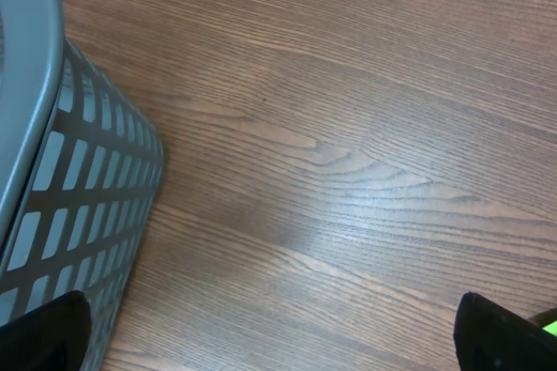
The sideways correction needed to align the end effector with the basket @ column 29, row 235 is 11 cm left.
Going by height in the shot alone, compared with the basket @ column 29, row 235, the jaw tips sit lower.
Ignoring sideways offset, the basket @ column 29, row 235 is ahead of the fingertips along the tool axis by 6 cm.
